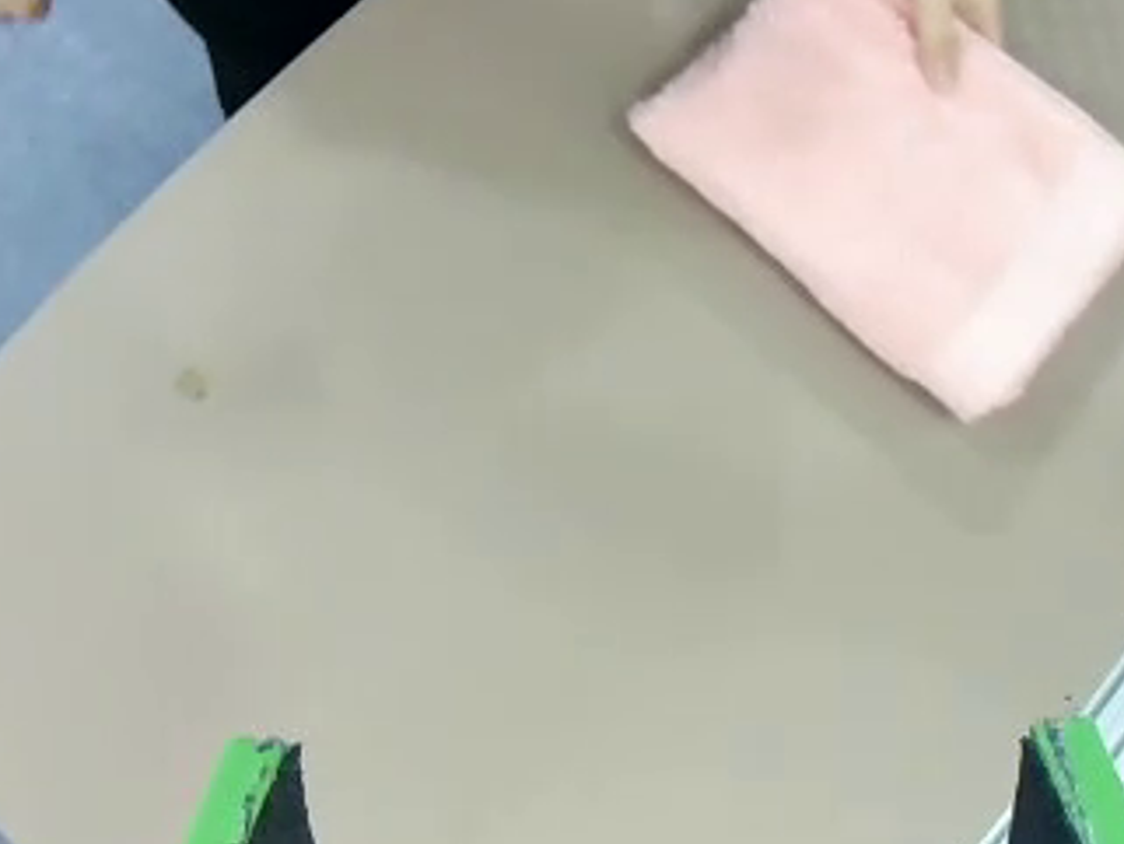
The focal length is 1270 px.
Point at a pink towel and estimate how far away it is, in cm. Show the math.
Pixel: (957, 222)
Edges: (740, 26), (1076, 317)
Size in pixels = sqrt((1076 - 740)**2 + (317 - 26)**2) = 444 px
Physical size ~ 25.1 cm
Distance from the camera = focal length * physical size / size in pixels = 1270 * 25.1 / 444 = 71.8 cm
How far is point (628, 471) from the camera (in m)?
0.70
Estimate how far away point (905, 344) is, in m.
0.68
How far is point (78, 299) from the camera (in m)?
0.69
